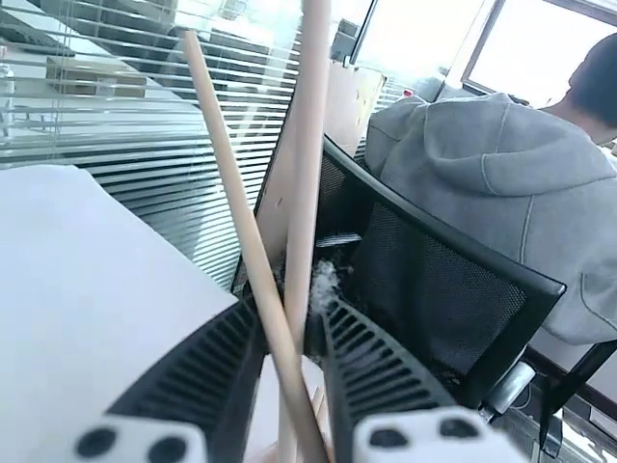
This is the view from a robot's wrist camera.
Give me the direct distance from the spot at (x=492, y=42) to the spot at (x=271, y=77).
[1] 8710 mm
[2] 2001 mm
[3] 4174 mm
2
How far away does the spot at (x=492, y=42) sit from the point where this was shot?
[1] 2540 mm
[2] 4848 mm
1
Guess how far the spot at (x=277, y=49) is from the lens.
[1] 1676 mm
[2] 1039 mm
2
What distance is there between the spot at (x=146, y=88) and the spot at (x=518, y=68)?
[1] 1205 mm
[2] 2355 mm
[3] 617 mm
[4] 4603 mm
2
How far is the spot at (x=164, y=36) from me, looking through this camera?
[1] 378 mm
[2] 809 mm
2
